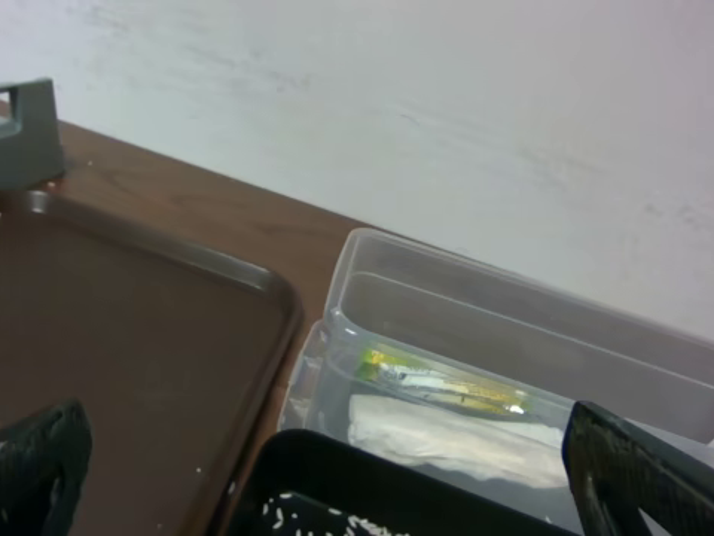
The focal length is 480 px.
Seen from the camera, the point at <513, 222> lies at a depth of 23.8 inches.
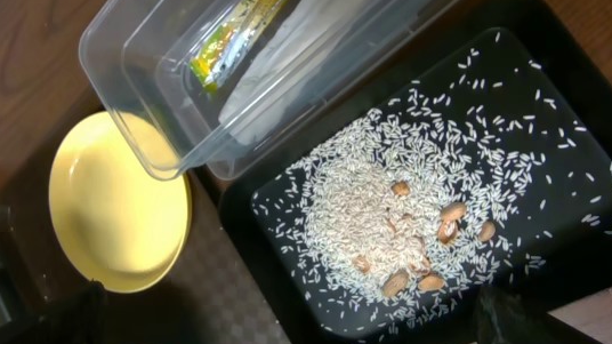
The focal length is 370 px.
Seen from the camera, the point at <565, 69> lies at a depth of 10.0 inches.
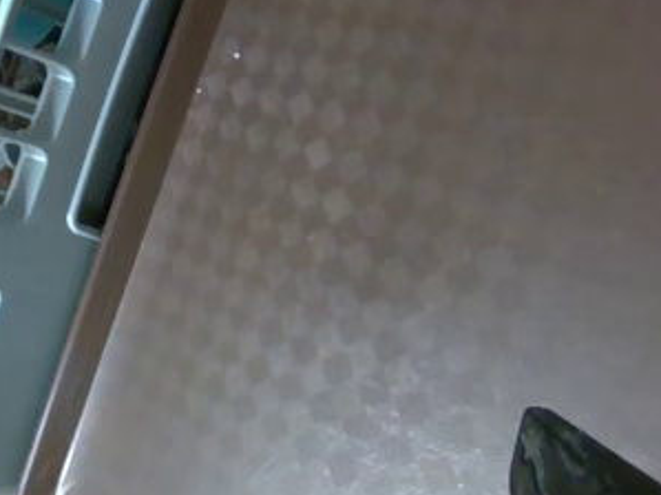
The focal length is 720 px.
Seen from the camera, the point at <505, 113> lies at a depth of 10.8 inches.
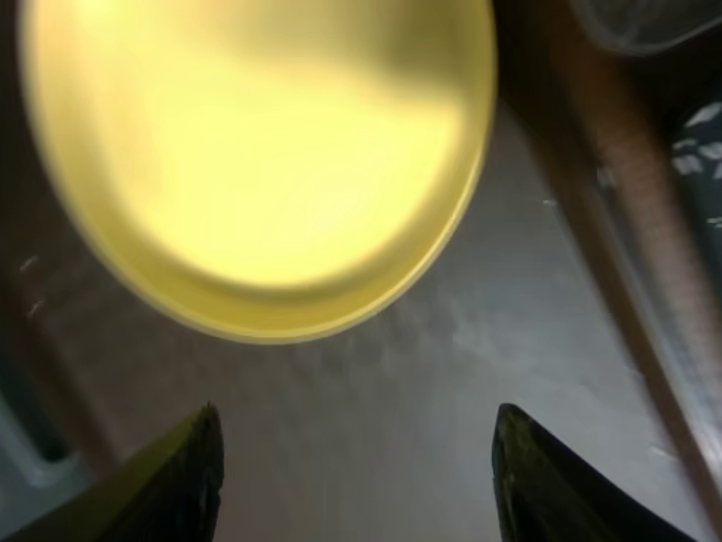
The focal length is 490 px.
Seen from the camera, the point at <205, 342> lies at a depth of 9.2 inches.
